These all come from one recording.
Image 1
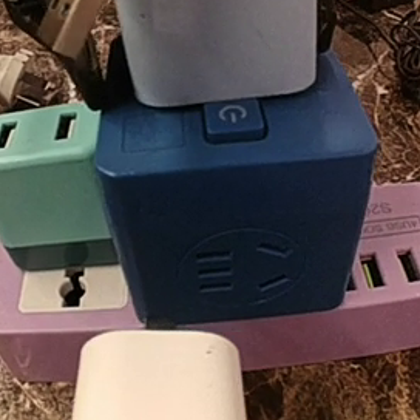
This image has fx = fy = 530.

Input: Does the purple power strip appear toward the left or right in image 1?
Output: right
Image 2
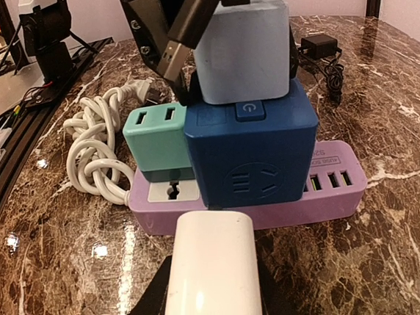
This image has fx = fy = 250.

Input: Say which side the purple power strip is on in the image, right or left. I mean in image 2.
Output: right
